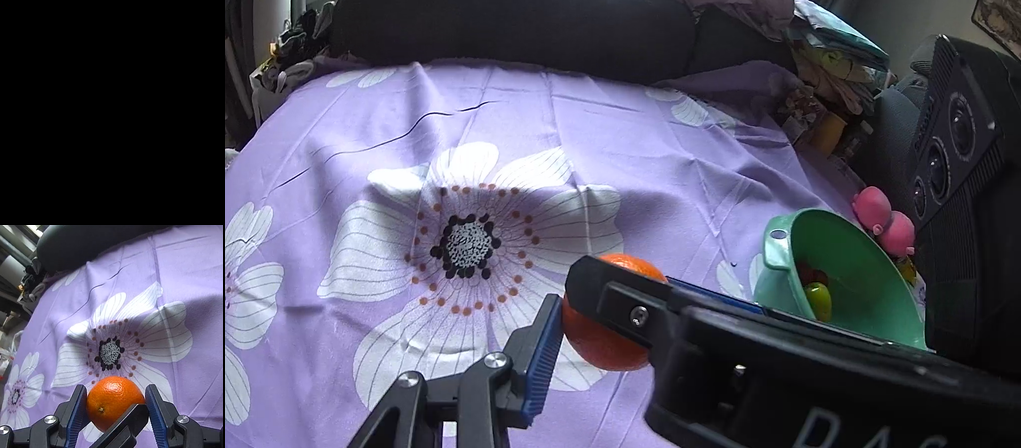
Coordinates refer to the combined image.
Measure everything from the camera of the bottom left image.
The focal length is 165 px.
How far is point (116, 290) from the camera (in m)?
0.317
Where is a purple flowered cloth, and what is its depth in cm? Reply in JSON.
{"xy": [210, 276], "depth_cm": 20.9}
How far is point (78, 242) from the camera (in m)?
0.491
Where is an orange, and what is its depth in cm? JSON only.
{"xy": [114, 402], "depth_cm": 10.4}
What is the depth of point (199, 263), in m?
0.234
